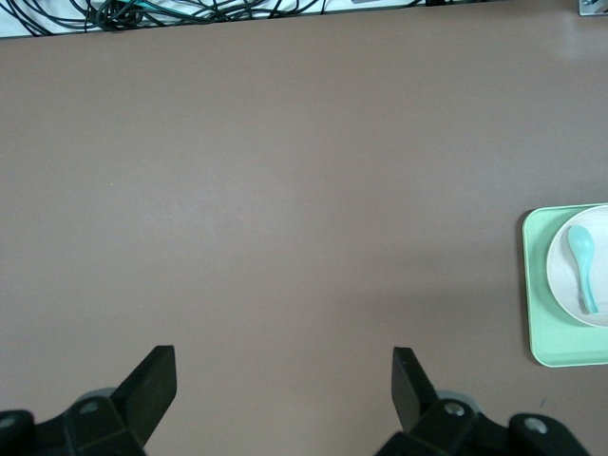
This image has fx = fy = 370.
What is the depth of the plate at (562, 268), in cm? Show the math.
True size: about 16.9 cm
Edges: (577, 215), (577, 318)
Size in pixels = 318 - 215 = 103 px
Distance from the camera = focal length * true size / size in pixels = 370 * 16.9 / 103 = 60.7 cm
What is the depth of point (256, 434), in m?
0.624
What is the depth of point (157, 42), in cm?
62.5
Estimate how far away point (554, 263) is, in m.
0.597
